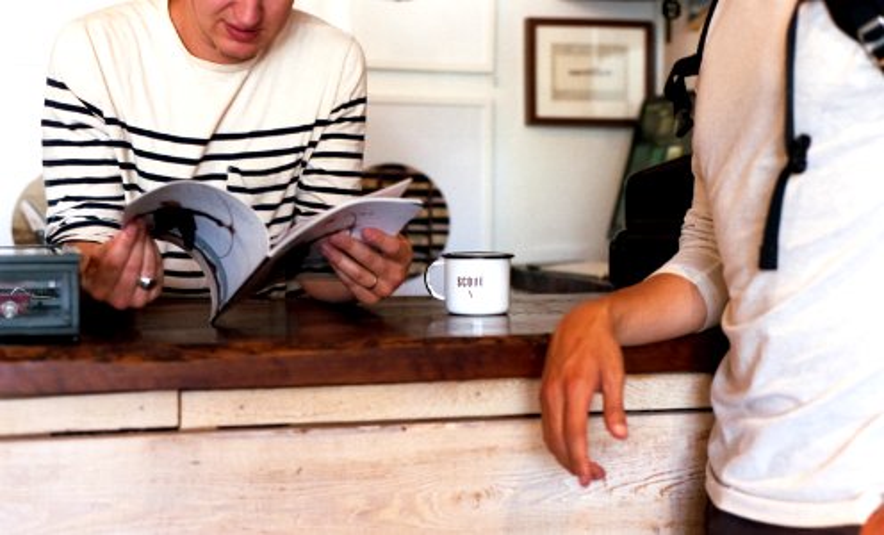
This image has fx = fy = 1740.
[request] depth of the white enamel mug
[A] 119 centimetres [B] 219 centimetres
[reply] B
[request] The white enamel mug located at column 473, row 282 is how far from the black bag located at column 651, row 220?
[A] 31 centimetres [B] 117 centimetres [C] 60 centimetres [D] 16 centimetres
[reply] A
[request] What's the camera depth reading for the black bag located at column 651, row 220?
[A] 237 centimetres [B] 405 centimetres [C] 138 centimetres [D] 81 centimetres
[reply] A
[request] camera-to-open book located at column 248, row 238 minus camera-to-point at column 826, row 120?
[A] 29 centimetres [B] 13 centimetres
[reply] A
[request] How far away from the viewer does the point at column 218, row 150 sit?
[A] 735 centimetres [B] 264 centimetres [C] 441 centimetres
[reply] B
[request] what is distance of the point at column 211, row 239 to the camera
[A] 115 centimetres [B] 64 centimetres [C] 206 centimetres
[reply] C
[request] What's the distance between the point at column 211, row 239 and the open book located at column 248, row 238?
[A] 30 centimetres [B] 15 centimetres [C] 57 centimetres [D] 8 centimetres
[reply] D
